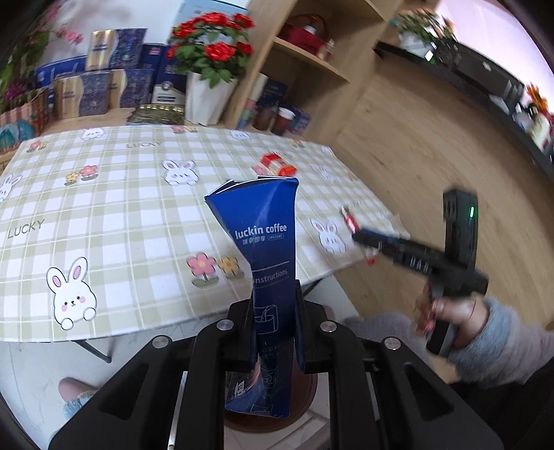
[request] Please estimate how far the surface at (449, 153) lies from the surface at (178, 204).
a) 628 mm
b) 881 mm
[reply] b
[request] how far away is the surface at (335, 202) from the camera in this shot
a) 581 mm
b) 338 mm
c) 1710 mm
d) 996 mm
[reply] a
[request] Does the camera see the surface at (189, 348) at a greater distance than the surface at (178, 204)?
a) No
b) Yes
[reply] a
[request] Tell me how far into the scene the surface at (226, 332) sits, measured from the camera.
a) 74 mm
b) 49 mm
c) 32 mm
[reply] a
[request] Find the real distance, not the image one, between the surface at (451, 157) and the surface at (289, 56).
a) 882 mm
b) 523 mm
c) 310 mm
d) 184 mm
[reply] a
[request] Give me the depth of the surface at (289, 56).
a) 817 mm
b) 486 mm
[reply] a
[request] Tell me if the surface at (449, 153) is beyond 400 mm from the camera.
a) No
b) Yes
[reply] b
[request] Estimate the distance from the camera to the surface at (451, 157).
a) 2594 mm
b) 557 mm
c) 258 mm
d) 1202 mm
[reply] b
